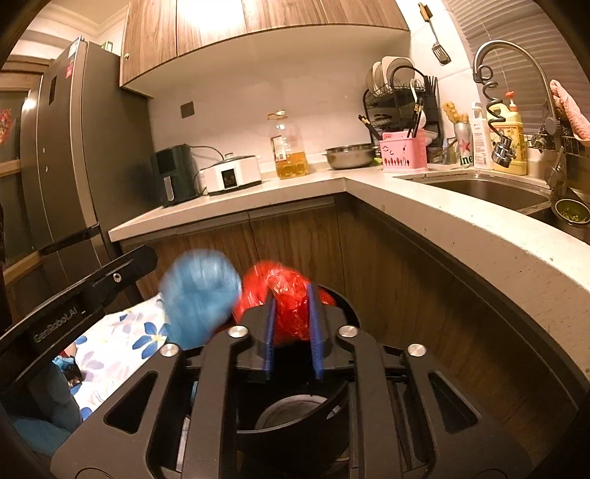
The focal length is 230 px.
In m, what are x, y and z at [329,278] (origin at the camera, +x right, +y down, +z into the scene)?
(0.139, 0.163, 0.826)

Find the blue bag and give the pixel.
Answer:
(199, 295)

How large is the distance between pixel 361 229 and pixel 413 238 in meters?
0.334

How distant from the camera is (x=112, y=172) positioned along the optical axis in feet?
2.511

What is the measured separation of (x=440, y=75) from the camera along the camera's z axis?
2.108 ft

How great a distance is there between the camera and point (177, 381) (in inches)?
2.15

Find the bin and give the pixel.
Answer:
(332, 416)

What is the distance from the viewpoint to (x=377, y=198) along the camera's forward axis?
429 millimetres

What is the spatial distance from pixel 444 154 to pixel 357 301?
0.733 metres

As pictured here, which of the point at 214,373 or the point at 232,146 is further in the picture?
the point at 232,146

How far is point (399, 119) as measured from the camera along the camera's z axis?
79.8cm

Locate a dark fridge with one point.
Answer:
[66,166]

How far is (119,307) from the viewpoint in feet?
2.383

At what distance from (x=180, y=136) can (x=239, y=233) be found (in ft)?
2.787

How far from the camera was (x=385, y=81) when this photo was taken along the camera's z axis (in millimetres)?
778

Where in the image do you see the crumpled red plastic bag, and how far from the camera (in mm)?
(288,313), 114 mm

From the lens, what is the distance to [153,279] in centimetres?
81.7

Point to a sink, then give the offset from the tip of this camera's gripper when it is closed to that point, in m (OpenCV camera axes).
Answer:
(479,188), offset (0.592, -0.183, 0.385)

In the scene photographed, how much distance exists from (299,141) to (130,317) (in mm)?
970

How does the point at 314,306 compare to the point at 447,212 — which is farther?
the point at 447,212

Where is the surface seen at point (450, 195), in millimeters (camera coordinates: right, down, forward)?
(243, -60, 281)

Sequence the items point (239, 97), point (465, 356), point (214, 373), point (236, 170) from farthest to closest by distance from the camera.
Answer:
1. point (239, 97)
2. point (236, 170)
3. point (465, 356)
4. point (214, 373)
